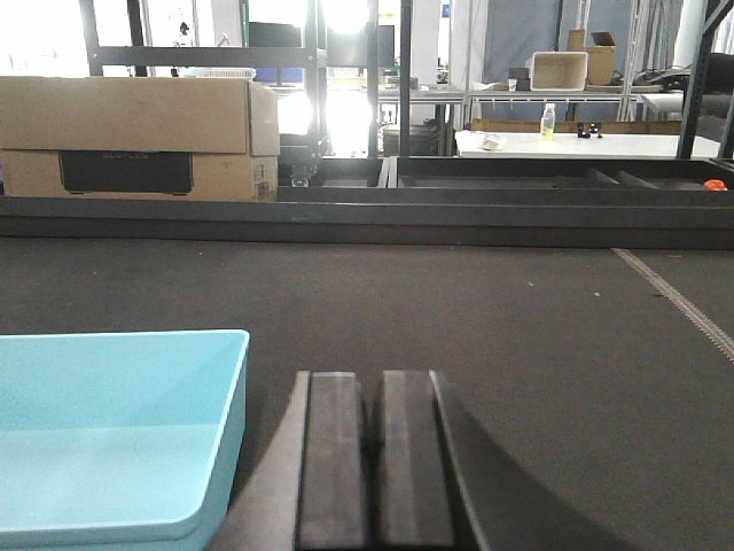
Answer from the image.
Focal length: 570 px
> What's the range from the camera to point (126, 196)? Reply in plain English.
Point (126, 196) sits 1054mm from the camera.
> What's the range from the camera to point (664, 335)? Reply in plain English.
Point (664, 335) sits 709mm from the camera.
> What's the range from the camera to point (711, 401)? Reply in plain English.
Point (711, 401) sits 581mm from the camera.
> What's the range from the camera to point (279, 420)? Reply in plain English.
Point (279, 420) sits 554mm from the camera.
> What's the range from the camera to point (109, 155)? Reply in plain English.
Point (109, 155) sits 1026mm from the camera.
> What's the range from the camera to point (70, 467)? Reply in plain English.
Point (70, 467) sits 497mm from the camera.
